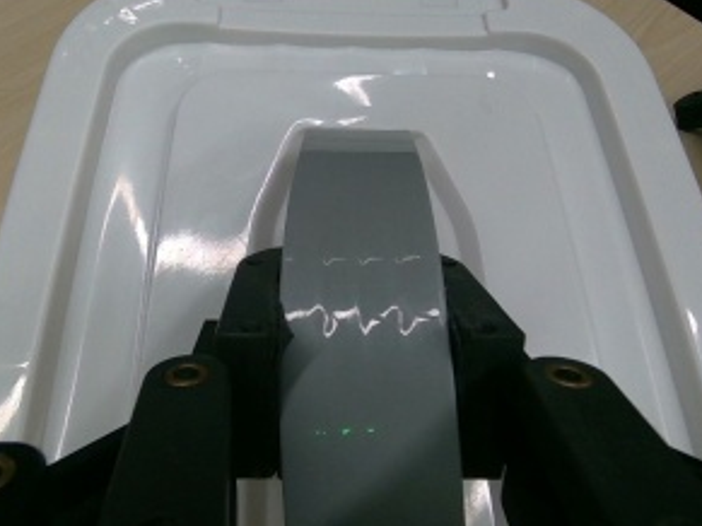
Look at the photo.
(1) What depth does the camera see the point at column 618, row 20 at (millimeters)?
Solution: 402 millimeters
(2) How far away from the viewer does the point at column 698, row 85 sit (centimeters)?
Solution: 38.5 centimeters
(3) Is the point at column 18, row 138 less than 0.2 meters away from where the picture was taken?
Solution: nope
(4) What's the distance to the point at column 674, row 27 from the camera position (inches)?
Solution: 16.1 inches
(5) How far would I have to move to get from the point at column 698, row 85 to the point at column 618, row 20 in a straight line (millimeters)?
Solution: 73 millimeters
